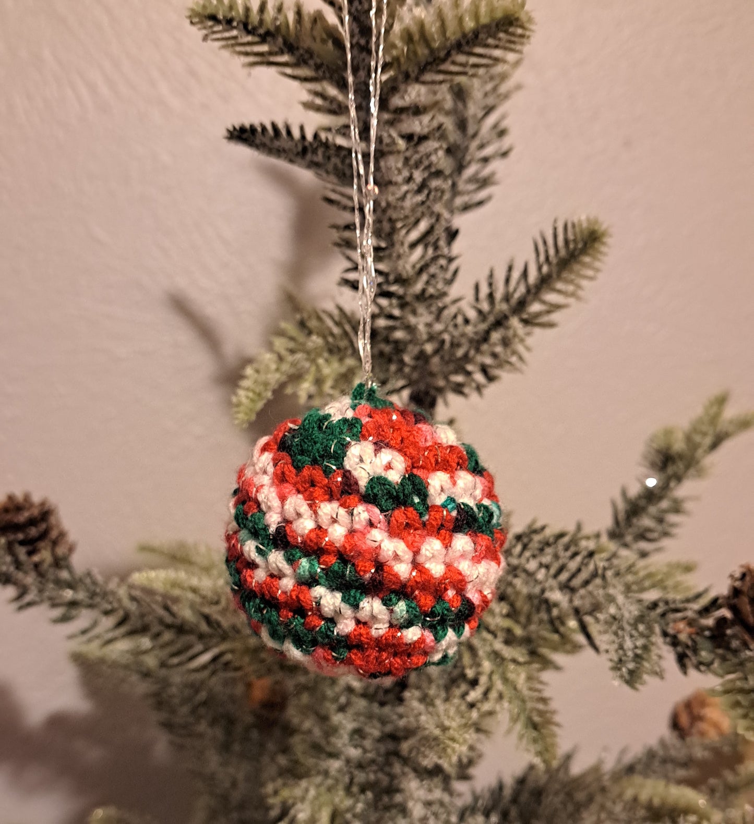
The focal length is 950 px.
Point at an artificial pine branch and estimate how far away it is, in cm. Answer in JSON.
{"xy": [302, 362], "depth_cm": 23.7}
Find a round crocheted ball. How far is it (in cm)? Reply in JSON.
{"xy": [364, 540], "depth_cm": 19.0}
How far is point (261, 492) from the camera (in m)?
0.198
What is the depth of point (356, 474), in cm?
19.3
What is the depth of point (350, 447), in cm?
19.5
